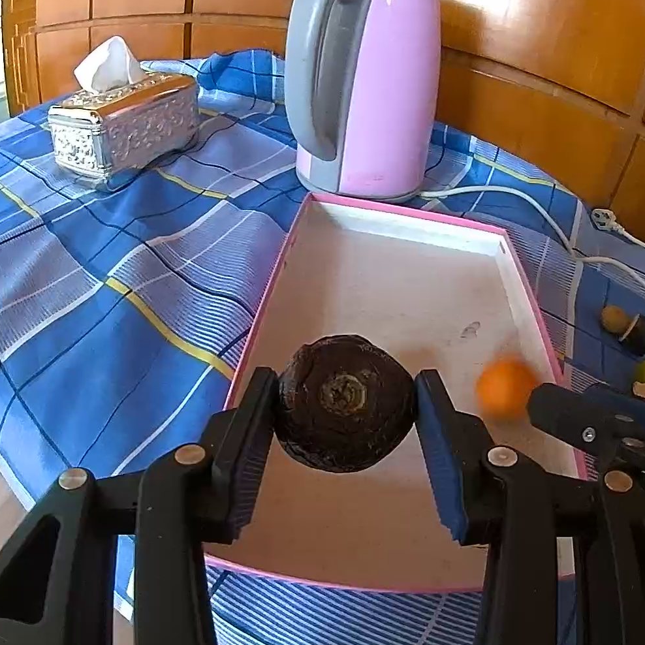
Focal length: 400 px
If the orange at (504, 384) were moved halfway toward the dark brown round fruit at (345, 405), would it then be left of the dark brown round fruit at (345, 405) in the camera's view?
No.
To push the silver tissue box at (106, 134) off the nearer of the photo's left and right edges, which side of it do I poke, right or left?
Right.
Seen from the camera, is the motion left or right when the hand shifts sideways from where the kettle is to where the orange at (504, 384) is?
Right.
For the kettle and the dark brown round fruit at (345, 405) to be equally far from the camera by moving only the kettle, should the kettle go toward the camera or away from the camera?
Toward the camera.
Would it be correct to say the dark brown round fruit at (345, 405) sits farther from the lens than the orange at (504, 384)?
No.
